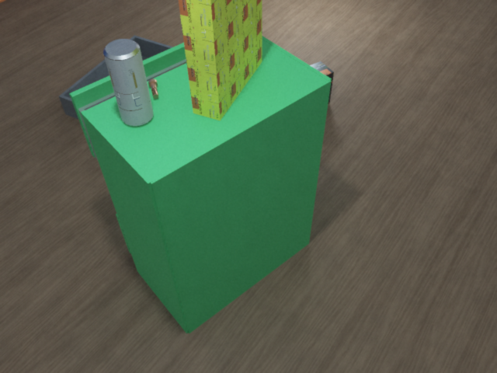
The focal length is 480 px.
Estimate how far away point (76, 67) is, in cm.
178.3
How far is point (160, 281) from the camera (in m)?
1.03
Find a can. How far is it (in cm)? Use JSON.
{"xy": [129, 81], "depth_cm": 72.5}
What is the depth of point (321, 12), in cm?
201.3
